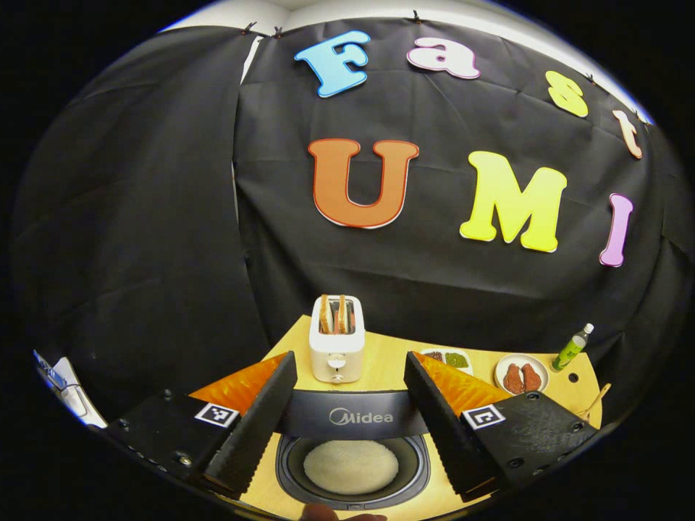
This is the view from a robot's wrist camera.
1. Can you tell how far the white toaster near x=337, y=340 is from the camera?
16.5 inches
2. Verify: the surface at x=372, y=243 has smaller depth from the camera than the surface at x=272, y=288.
Yep
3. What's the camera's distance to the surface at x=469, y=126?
18.5 inches
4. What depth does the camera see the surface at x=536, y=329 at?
22.9 inches
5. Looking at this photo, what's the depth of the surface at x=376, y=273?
26.5 inches
